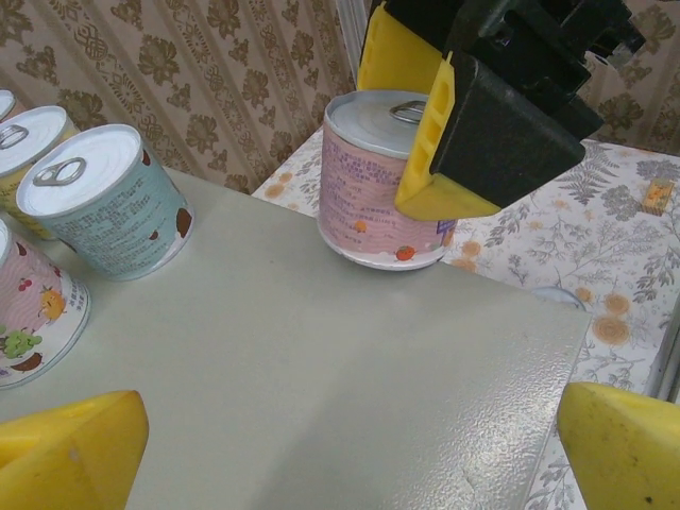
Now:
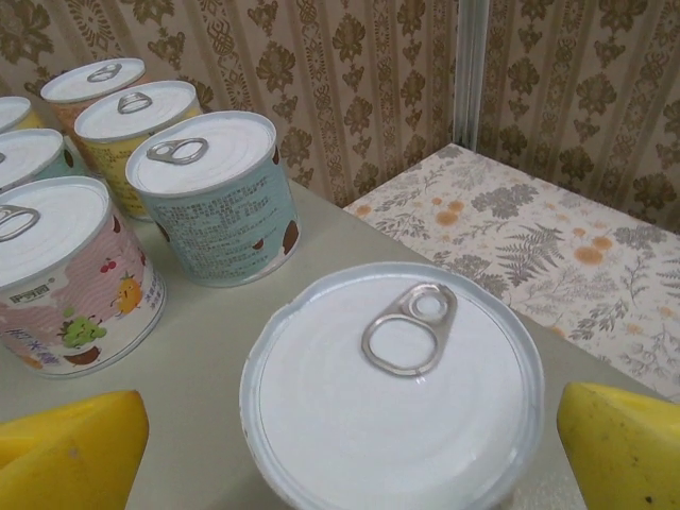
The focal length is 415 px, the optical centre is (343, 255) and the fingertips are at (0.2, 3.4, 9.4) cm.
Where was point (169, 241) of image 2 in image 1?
[76, 252]
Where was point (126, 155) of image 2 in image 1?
[16, 187]
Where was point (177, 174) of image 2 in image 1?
[64, 194]
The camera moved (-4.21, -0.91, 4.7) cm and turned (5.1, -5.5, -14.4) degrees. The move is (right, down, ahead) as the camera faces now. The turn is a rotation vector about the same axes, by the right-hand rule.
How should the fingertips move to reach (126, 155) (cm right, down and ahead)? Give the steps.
Same point in image 1: (16, 187)
Lens distortion: small, but the shift is too small to rely on once the turn is undone
Depth ≈ 23.7 cm
Right of the camera = (x - centre x) × depth / focal length = (126 - 343) × 23.7 / 415 = -12.4 cm
Down from the camera = (y - centre y) × depth / focal length = (155 - 255) × 23.7 / 415 = -5.7 cm
Offset = (right, down, depth) - fingertips = (-12.4, -5.7, 23.7) - (0.2, 3.4, 9.4) = (-12.6, -9.1, 14.3) cm
Would closing now pinch that exact spot? no
